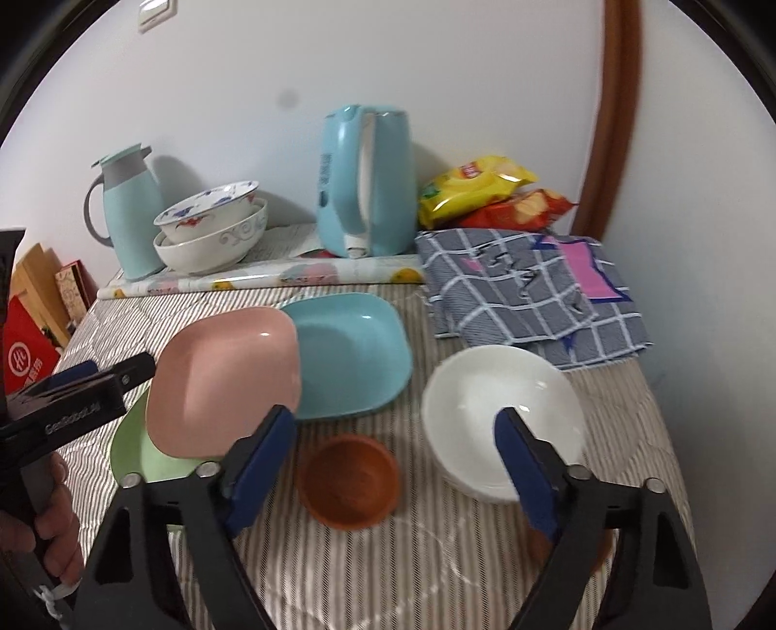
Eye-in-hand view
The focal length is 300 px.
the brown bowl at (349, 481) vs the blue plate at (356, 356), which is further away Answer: The more distant is the blue plate.
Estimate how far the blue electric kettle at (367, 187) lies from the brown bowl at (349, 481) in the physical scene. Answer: approx 31 centimetres
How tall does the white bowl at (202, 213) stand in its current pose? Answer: It stands 11 centimetres high.
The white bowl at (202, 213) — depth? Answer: It's 31 centimetres away.
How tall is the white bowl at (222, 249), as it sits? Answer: It stands 8 centimetres high.
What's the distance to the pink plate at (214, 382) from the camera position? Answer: Close to 23 centimetres.
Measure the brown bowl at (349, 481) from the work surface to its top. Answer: It stands 3 centimetres high.
